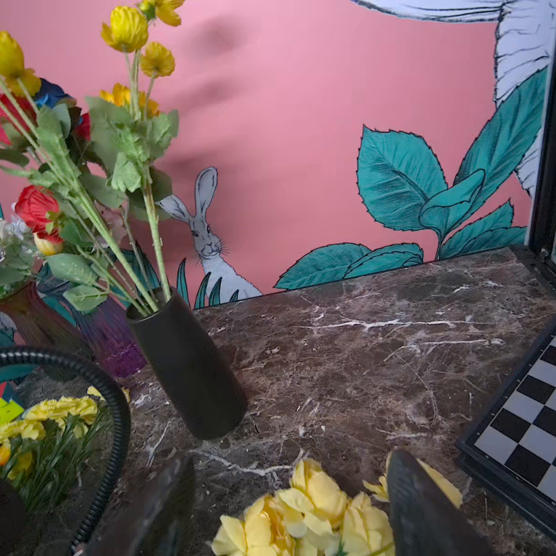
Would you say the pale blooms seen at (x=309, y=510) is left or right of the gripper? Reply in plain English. With the gripper as reference, the pale blooms seen at (x=309, y=510) sits to the right.
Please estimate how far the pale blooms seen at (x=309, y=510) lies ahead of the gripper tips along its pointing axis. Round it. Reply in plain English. Along the tool axis, the pale blooms seen at (x=309, y=510) sits beyond the tool tip by 4 inches.
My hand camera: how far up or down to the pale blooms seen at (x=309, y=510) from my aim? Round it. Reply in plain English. The gripper's vertical error to the pale blooms seen at (x=309, y=510), expressed in its own frame, is 7 inches down.
